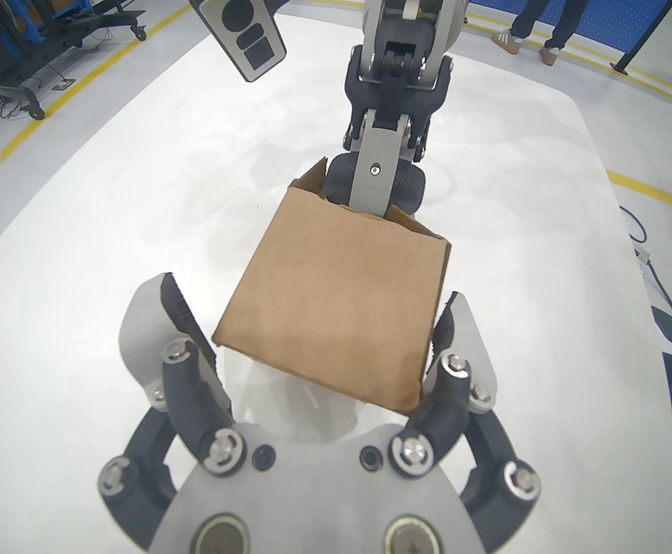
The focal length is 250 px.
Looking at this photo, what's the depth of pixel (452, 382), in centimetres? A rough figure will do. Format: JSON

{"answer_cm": 8}

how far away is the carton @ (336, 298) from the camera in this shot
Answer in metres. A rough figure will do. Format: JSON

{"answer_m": 0.10}

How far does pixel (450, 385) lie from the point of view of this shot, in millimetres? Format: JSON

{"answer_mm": 77}

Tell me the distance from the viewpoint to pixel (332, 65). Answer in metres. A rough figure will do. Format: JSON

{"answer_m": 0.34}

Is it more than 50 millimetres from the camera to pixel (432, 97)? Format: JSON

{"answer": true}

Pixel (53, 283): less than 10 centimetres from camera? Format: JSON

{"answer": false}

